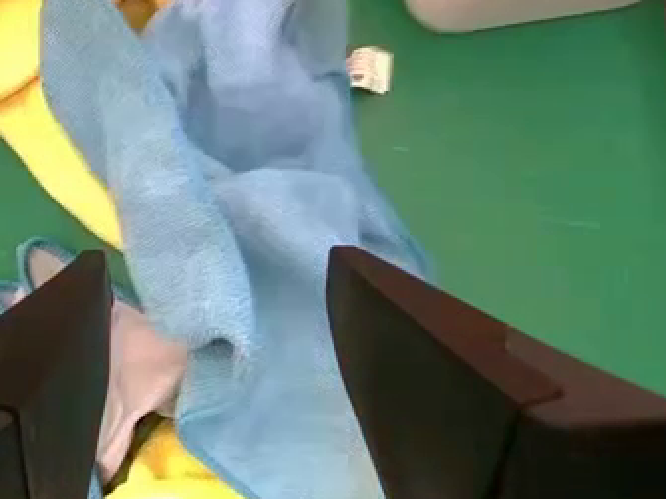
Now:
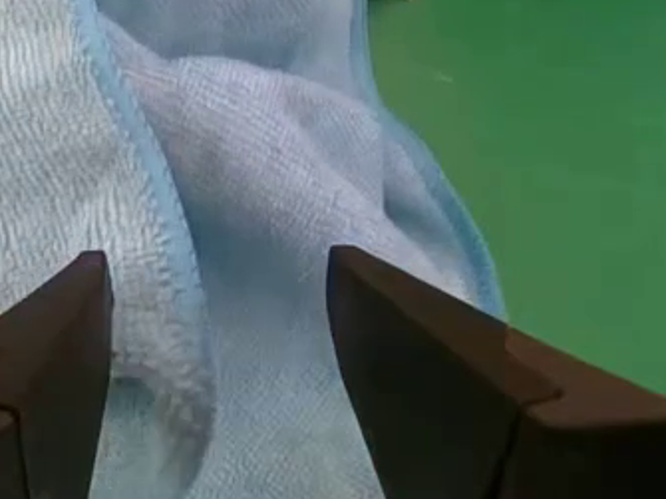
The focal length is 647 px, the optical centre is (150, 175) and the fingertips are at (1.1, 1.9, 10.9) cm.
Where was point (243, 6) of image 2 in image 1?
[272, 129]
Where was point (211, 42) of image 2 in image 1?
[256, 149]
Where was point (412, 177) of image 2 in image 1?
[376, 218]
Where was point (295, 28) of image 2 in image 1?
[306, 133]
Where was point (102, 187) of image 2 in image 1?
[202, 247]
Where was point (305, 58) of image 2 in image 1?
[314, 148]
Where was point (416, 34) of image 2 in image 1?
[389, 117]
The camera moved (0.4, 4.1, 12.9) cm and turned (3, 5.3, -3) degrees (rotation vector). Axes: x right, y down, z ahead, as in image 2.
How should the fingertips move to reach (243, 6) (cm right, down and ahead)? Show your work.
Match in image 1: (272, 129)
Lens distortion: small
Corrected for the turn = (272, 129) rotated by (-3, -5.3, 3) degrees = (212, 168)
Parallax in y = 168 - 6 = 162 px
Pixels from centre = 168 - 175 = -7 px
Depth = (focal length × move down - pixels from centre × move ahead) / parallax = (647 × 4.1 - (-7) × 12.9) / 162 = (2652.7 - (-90.3)) / 162 = 2743 / 162 = 16.9 cm
Right of the camera = (x - centre x) × depth / focal length = (243 - 150) × 16.9 / 647 = 2.4 cm
Down from the camera = (y - centre y) × depth / focal length = (6 - 175) × 16.9 / 647 = -4.4 cm
From the fingertips = (right, down, depth) - fingertips = (2.4, -4.4, 16.9) - (1.1, 1.9, 10.9) = (1.3, -6.3, 6.0) cm
Is that point where the fingertips would close? no
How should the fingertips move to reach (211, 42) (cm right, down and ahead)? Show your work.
Match in image 1: (256, 149)
Lens distortion: small
Corrected for the turn = (256, 149) rotated by (-3, -5.3, 3) degrees = (196, 187)
Parallax in y = 187 - 42 = 145 px
Pixels from centre = 187 - 175 = 12 px
Depth = (focal length × move down - pixels from centre × move ahead) / parallax = (647 × 4.1 - 12 × 12.9) / 145 = (2652.7 - 154.8) / 145 = 2497.9 / 145 = 17.2 cm
Right of the camera = (x - centre x) × depth / focal length = (211 - 150) × 17.2 / 647 = 1.6 cm
Down from the camera = (y - centre y) × depth / focal length = (42 - 175) × 17.2 / 647 = -3.5 cm
From the fingertips = (right, down, depth) - fingertips = (1.6, -3.5, 17.2) - (1.1, 1.9, 10.9) = (0.5, -5.4, 6.3) cm
Is that point where the fingertips would close? no
